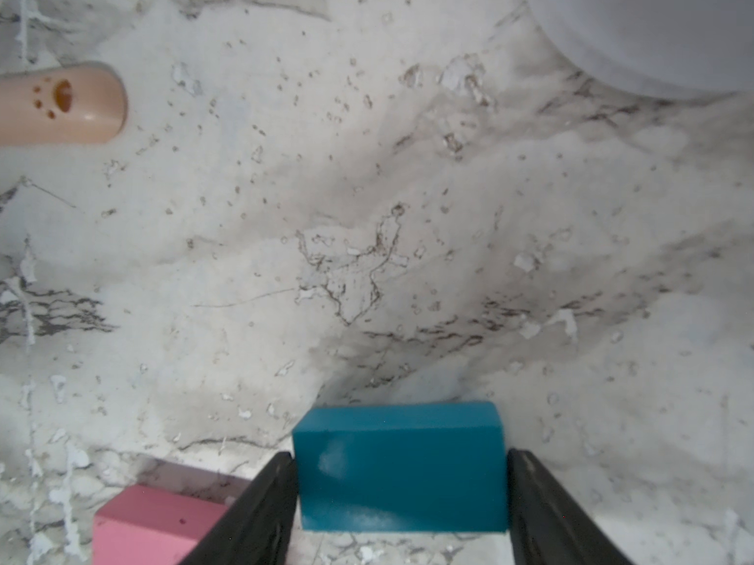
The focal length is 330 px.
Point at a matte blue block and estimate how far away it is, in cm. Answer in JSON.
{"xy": [397, 468], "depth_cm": 9.0}
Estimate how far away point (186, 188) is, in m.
0.11
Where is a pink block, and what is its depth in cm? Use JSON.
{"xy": [149, 525], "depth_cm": 10.5}
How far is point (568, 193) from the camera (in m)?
0.09
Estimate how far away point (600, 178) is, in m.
0.09
